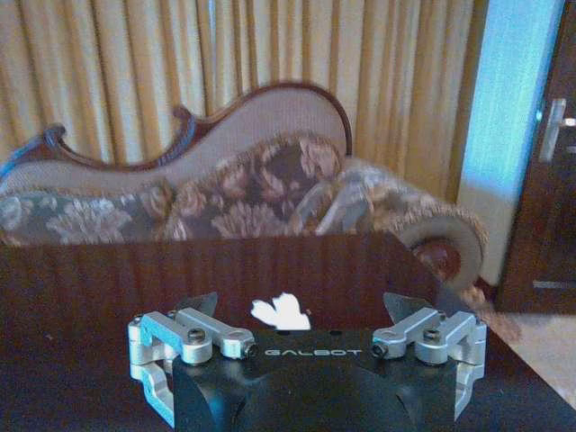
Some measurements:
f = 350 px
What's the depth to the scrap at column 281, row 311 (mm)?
372 millimeters.
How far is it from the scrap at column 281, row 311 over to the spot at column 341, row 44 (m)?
My estimate is 2.121 meters.
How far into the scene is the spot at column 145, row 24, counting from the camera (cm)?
It's 192.6 centimeters away.
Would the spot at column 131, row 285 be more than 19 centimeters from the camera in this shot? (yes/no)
yes
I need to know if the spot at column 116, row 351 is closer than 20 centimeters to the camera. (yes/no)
no
